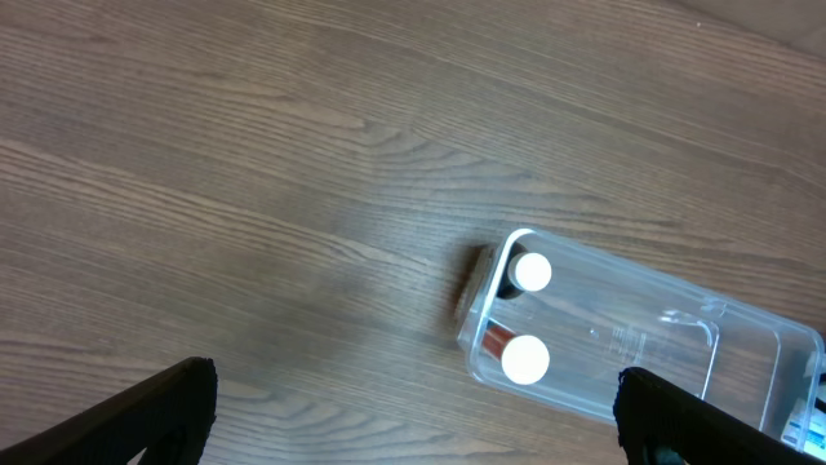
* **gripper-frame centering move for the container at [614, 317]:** right by 21.7 centimeters and down by 20.8 centimeters
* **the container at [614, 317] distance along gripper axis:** 29.8 centimeters
